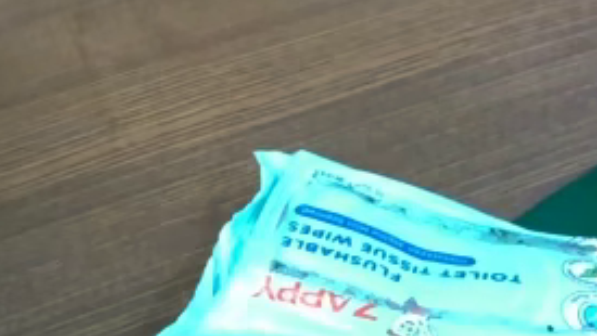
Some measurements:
Q: Guess how far the spot at pixel (x=370, y=165) is from the lens.
A: 10.3 inches
Q: Find the distance between the spot at pixel (x=554, y=289) and the camera.
A: 7.5 inches
Q: Report the depth value at the spot at pixel (x=55, y=163).
A: 10.1 inches
Q: camera to the spot at pixel (x=404, y=31) longer than camera to the spot at pixel (x=174, y=324)? Answer yes or no.
A: yes
Q: Tell me the distance from the viewpoint to the spot at pixel (x=365, y=152).
A: 10.5 inches
Q: distance from camera to the spot at pixel (x=417, y=150)?
A: 10.5 inches
